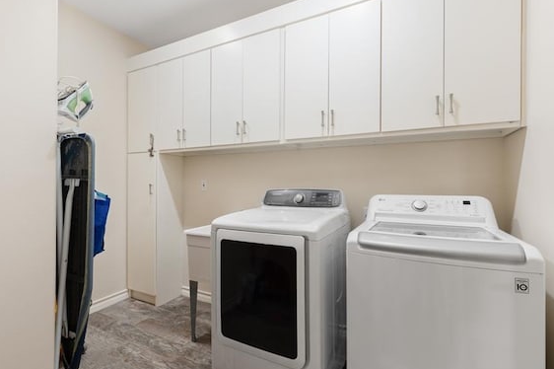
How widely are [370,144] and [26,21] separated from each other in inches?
81.7

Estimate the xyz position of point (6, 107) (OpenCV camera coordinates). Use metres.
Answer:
(-1.15, -0.33, 1.16)

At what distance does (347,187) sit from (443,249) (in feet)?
3.79

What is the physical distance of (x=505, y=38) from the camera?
1389 mm

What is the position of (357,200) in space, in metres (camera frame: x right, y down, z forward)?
(0.64, 0.13, 2.13)

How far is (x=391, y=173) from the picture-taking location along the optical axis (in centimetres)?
202

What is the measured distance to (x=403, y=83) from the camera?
1630mm

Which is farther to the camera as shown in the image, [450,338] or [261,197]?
[261,197]

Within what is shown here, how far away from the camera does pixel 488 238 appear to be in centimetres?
122

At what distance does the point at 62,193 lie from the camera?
5.05 feet

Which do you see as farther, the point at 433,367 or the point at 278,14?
the point at 278,14

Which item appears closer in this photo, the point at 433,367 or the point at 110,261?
the point at 433,367

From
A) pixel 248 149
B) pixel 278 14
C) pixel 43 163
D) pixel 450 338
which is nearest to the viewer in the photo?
pixel 450 338

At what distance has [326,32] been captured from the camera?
185 centimetres

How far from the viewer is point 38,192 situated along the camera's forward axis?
1.28 metres

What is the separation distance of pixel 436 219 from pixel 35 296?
6.77 feet

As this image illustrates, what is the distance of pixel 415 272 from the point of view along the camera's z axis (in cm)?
109

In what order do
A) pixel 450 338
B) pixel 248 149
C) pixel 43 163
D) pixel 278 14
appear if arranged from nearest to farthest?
1. pixel 450 338
2. pixel 43 163
3. pixel 278 14
4. pixel 248 149

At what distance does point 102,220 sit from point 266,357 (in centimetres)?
126

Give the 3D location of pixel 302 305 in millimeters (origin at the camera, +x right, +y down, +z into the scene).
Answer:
(126, 597, 1330)

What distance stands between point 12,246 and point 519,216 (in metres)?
2.54

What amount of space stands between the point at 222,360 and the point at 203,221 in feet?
4.84

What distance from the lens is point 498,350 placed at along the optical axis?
96cm
